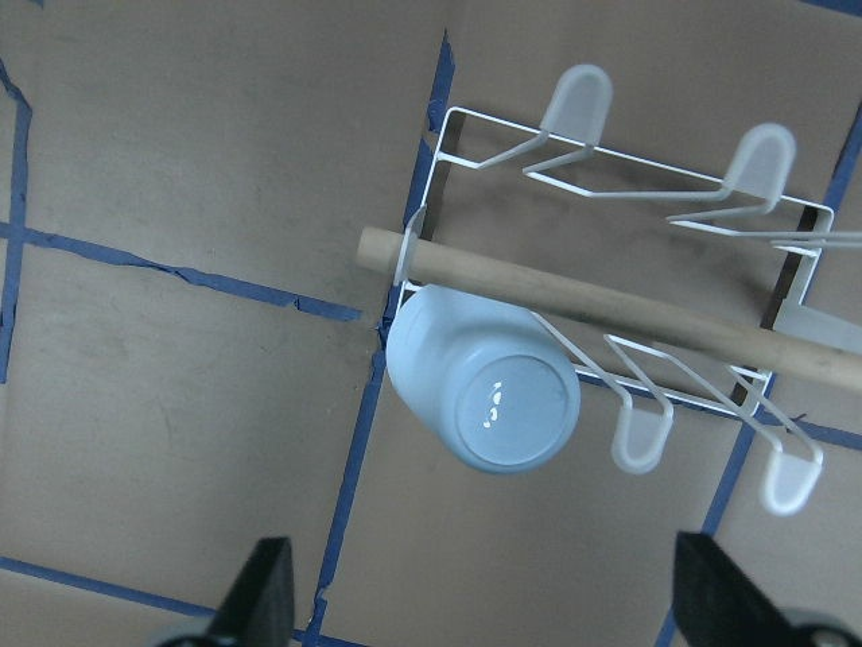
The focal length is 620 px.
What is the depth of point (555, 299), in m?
0.208
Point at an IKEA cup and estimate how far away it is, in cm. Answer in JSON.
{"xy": [477, 367], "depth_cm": 22.9}
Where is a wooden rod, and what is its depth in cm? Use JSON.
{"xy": [732, 343], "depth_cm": 20.7}
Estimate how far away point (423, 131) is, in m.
0.362
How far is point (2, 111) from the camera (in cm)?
37.0
